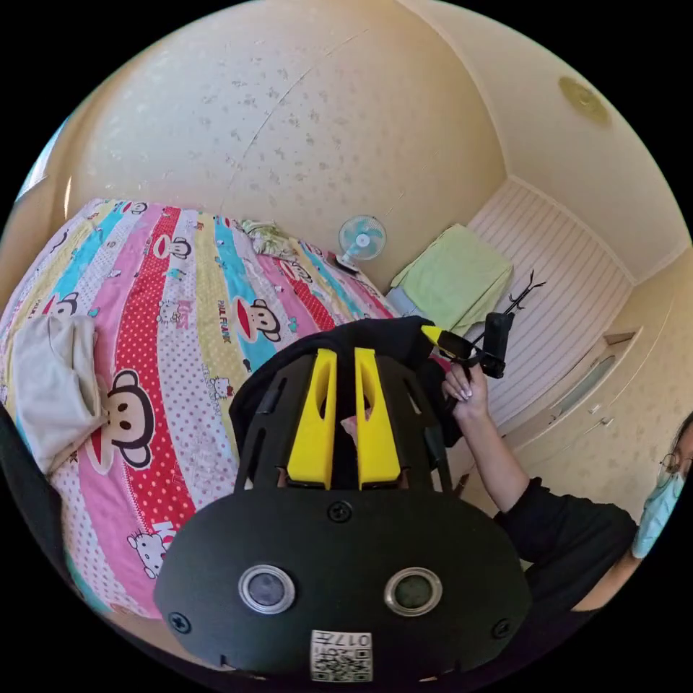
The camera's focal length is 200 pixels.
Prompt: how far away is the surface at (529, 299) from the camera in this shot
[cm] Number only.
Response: 164

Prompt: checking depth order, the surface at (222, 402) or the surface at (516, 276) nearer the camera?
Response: surface at (222, 402)

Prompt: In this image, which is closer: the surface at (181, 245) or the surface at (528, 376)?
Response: surface at (181, 245)

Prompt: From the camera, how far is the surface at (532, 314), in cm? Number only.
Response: 165

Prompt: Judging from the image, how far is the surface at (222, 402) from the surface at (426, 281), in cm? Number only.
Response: 213

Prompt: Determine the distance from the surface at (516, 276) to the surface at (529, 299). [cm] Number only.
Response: 28

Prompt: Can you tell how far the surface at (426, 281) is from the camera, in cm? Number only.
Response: 200

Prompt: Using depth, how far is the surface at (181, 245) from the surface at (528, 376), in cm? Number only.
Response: 298

